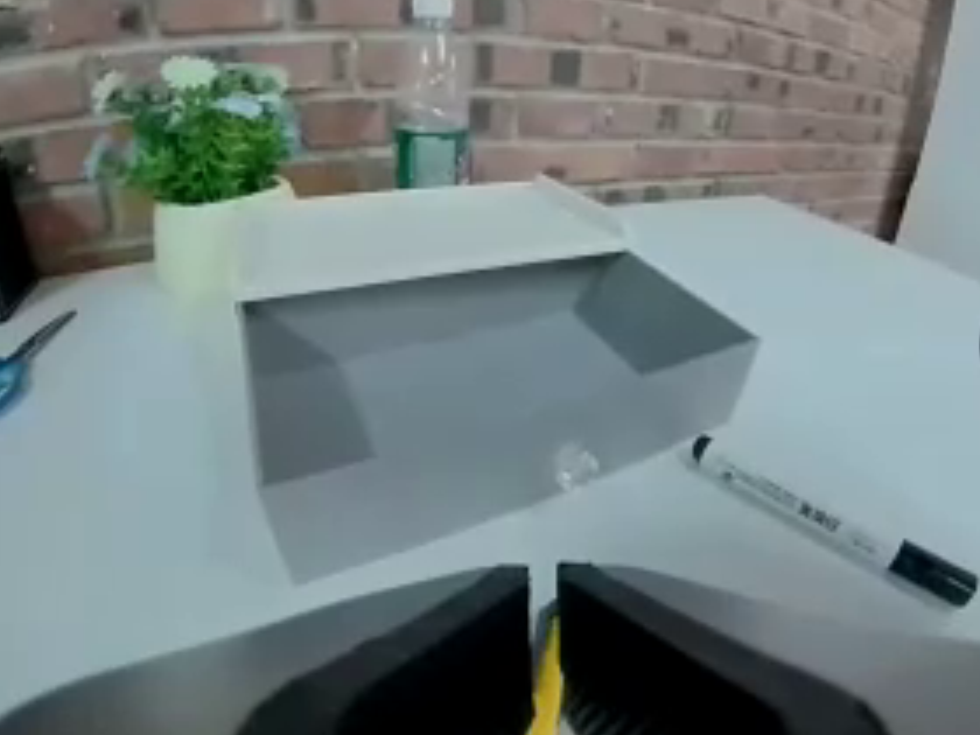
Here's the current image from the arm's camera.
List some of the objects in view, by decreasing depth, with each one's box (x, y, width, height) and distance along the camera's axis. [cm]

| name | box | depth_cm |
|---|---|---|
| white container | [154, 182, 140, 122] | 35.6 |
| potted white flower plant | [88, 56, 210, 242] | 34.1 |
| gray open box | [238, 238, 518, 343] | 26.9 |
| black and white marker | [690, 434, 290, 175] | 19.0 |

